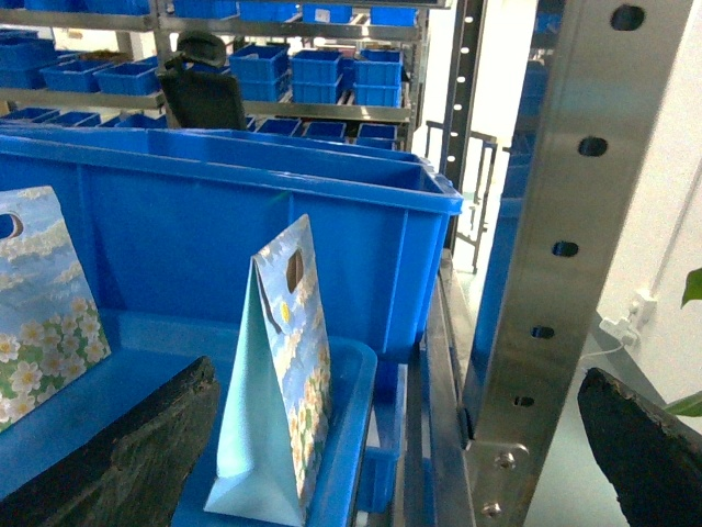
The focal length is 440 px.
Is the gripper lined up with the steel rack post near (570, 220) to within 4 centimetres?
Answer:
Nope
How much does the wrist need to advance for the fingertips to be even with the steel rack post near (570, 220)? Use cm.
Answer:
12.0 centimetres
